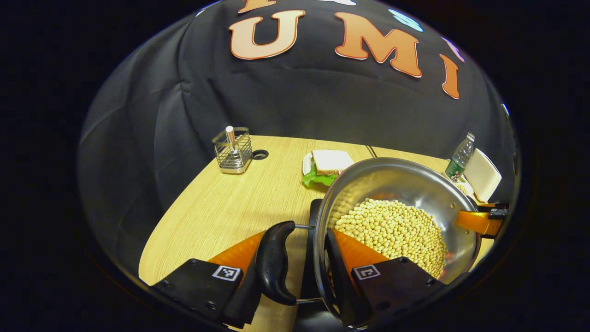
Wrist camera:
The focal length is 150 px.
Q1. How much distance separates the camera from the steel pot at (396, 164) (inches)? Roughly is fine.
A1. 7 in

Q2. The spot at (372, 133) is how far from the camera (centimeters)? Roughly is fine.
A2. 54 cm

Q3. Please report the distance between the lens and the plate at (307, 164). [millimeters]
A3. 414 mm

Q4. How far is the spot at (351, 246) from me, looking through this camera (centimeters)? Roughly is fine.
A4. 9 cm

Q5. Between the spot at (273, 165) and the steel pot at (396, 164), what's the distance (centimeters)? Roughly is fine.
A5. 33 cm

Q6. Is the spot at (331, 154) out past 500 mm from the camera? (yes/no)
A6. no

